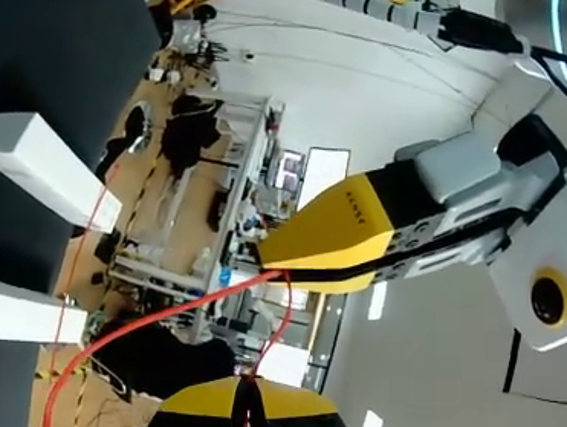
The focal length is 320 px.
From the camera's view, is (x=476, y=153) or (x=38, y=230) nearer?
(x=476, y=153)

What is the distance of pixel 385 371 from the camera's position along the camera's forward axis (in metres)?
3.431

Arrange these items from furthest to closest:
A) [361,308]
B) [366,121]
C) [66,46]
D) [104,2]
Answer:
[361,308] → [366,121] → [104,2] → [66,46]

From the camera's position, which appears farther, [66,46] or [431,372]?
[431,372]

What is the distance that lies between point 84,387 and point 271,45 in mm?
3149

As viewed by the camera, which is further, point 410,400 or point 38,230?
point 410,400

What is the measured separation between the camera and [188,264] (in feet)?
12.095

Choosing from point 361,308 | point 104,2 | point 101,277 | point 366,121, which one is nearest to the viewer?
point 104,2

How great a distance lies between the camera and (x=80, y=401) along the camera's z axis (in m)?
1.679

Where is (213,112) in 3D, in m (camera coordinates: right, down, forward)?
(-0.395, -0.591, 1.776)

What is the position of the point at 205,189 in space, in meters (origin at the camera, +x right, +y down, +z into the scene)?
(-0.917, -0.297, 3.736)

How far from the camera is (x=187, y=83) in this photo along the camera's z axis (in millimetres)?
2516

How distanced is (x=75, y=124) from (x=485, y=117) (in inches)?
122.12

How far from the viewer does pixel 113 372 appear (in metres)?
1.189

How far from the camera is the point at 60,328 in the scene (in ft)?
1.305

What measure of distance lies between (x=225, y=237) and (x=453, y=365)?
201.8 centimetres

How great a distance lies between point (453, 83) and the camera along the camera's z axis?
2452mm

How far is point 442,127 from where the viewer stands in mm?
3075

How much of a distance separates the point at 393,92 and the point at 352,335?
424.0cm

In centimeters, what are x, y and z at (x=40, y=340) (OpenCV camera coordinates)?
(-35.9, 18.5, 35.1)

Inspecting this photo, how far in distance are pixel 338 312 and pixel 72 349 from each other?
5413mm

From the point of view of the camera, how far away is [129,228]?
2148 mm

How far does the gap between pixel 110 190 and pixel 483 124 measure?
3103mm
